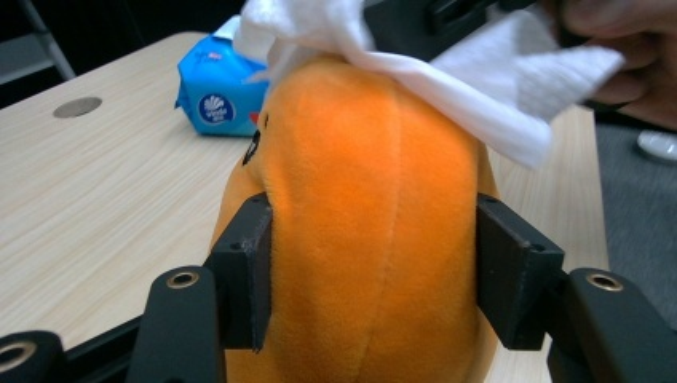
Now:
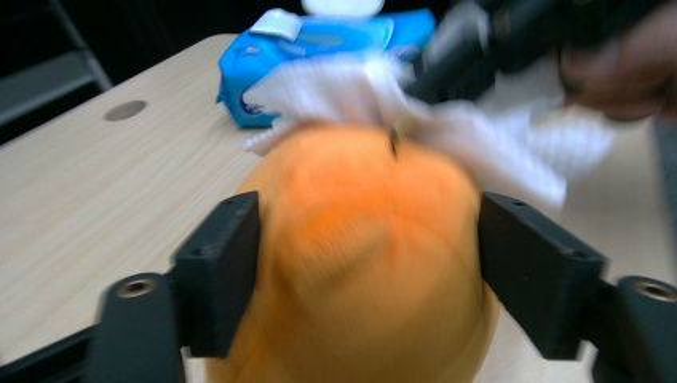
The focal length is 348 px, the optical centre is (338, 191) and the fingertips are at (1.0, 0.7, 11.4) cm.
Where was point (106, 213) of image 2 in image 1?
[43, 220]
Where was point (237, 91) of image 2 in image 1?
[197, 97]
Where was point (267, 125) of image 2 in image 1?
[228, 134]
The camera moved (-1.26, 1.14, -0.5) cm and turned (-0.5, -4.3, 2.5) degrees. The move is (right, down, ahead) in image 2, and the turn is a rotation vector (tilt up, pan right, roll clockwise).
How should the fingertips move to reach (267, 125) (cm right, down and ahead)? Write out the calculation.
In image 1: (228, 134)
Lens distortion: small, but the parallax is too slight for a reliable depth
Estimated depth ≈ 33.6 cm
Right of the camera = (x − centre x) × depth ÷ focal length = (267 − 338) × 33.6 ÷ 348 = -6.9 cm
Down from the camera = (y − centre y) × depth ÷ focal length = (125 − 191) × 33.6 ÷ 348 = -6.4 cm
Offset = (right, down, depth) − fingertips = (-6.9, -6.4, 33.6) − (1.0, 0.7, 11.4) = (-7.9, -7.1, 22.2) cm
If I closed now, would that point be between the fingertips? no
